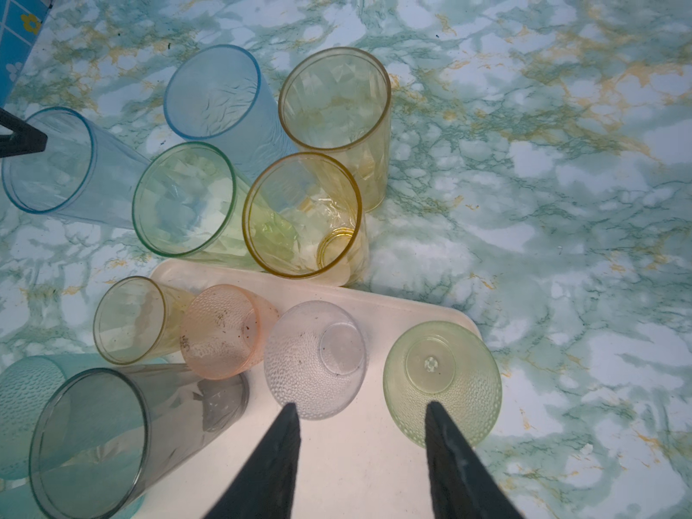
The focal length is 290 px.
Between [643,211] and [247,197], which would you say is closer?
[247,197]

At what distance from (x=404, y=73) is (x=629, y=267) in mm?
317

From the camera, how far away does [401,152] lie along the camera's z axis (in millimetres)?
339

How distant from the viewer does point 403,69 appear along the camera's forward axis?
36.1 centimetres

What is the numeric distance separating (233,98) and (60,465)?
286 mm

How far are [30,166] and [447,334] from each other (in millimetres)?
358

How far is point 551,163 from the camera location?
0.301 metres

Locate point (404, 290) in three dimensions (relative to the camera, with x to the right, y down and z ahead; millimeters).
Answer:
(64, 31, 308)

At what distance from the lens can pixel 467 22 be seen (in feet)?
1.166

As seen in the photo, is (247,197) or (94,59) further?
(94,59)

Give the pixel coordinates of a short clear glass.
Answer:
[312, 360]

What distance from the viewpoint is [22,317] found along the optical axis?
40.3 centimetres

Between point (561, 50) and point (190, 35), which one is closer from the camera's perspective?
point (561, 50)

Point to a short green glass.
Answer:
(442, 381)

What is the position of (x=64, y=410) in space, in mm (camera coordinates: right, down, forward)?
(-186, 93, 207)

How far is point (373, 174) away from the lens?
249mm

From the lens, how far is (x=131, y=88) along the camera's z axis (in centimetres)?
45.0

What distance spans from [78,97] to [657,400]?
803 mm

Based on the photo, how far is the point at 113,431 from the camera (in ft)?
0.666
